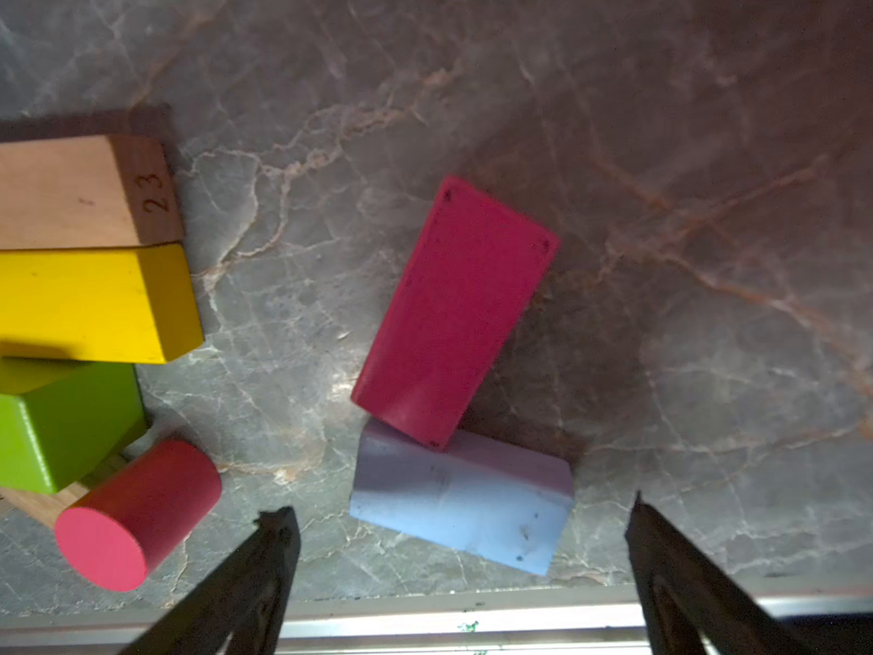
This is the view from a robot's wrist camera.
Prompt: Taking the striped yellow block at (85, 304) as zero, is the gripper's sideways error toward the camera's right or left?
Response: right

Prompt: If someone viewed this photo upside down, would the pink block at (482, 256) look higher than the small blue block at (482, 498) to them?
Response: no

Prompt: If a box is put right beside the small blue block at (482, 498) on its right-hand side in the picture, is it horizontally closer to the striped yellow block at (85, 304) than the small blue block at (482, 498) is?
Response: no

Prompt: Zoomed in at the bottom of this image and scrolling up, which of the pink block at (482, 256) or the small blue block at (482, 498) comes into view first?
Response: the small blue block

